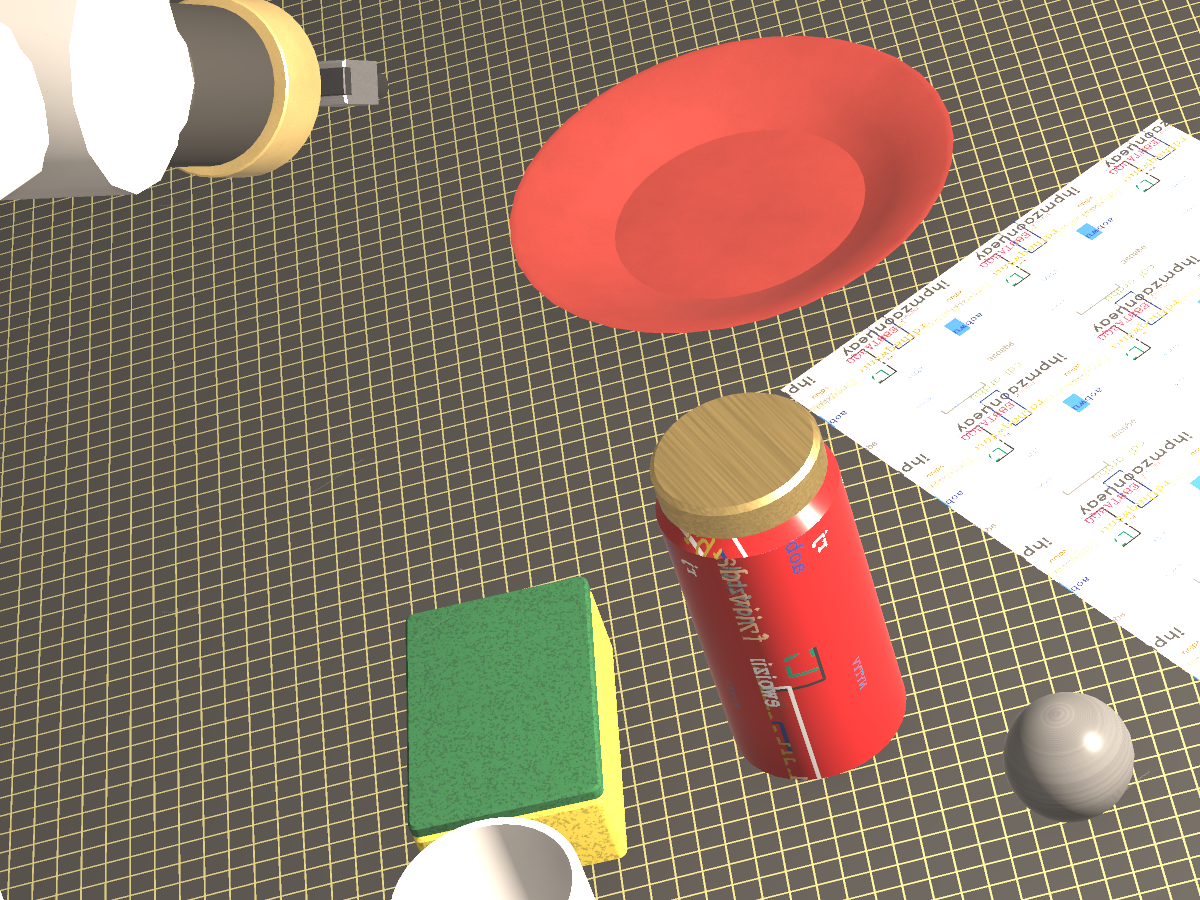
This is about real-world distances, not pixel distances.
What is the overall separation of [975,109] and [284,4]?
0.38 metres

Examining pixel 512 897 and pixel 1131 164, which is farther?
pixel 1131 164

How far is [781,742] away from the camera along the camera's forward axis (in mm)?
1254

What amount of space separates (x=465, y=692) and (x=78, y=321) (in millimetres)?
378

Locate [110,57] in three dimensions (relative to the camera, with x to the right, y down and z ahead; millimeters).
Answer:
(-176, -141, 1267)

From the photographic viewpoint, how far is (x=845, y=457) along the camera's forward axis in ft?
4.57

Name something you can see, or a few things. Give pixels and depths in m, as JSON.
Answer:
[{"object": "jar", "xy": [777, 585], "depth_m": 1.199}, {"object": "ball", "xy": [1068, 757], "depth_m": 1.196}]

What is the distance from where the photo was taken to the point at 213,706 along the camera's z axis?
4.536ft

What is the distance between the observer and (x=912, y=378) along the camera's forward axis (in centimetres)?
141.4

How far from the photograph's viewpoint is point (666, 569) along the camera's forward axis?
1372 millimetres

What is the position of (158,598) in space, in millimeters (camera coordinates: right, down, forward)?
(-180, 61, 1438)

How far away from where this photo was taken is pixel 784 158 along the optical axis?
1.53 meters

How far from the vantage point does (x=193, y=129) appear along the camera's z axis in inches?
53.50

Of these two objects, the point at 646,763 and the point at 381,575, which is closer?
the point at 646,763

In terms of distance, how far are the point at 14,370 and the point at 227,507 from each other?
16.2 centimetres

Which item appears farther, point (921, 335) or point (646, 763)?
point (921, 335)

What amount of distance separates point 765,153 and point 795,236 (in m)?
0.06

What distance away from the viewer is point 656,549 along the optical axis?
1.38 meters
